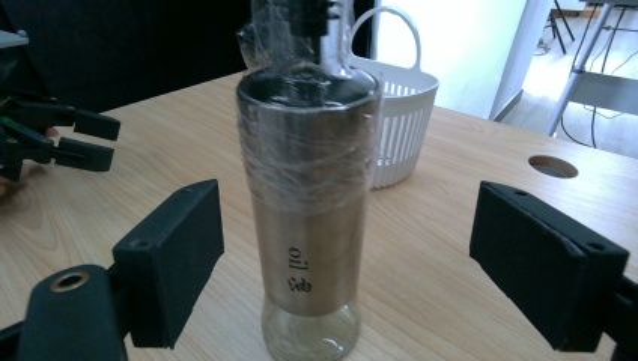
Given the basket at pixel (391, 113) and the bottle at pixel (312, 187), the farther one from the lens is the basket.
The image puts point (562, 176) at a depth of 382 mm.
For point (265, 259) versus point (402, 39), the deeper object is point (402, 39).
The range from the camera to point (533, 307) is 76 mm.
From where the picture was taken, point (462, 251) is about 267 mm away.
